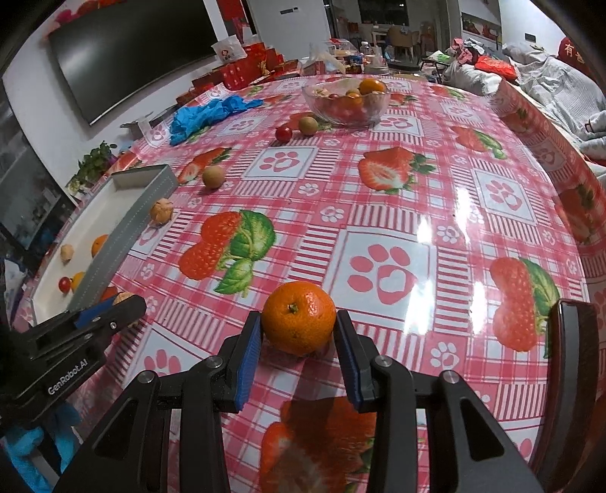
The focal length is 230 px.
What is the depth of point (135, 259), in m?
0.213
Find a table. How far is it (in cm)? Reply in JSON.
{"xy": [436, 159], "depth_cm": 20.6}
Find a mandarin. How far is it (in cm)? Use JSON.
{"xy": [298, 322], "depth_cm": 10.2}
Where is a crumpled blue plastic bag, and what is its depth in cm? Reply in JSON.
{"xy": [205, 114], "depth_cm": 37.8}
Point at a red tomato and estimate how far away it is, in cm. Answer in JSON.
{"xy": [283, 133], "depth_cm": 26.6}
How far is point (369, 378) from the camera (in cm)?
7.1
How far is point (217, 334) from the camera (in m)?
0.147
